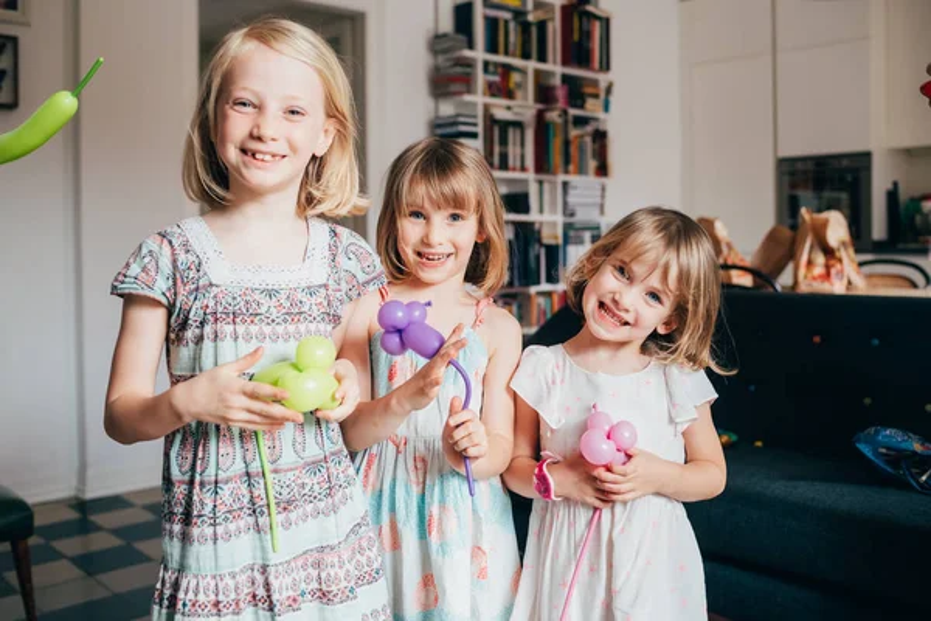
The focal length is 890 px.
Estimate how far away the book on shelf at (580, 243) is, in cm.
562.5
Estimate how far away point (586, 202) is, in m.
5.65
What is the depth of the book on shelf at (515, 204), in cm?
523.4
